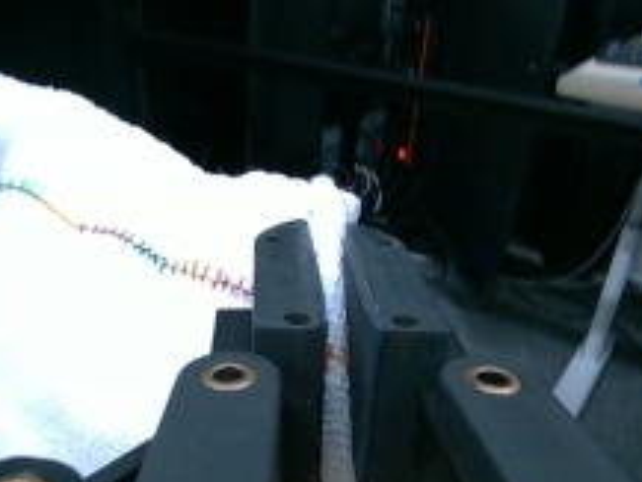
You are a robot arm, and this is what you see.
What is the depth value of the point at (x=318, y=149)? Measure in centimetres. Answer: About 155.1 centimetres.
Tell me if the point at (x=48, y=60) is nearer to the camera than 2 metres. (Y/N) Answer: Y.
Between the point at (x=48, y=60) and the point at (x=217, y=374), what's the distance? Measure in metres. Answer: About 1.365 metres.
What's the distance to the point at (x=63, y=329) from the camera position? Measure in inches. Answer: About 5.6 inches.
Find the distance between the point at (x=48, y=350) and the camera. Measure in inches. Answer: About 5.5 inches.
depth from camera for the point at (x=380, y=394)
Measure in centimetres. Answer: About 7.9 centimetres.
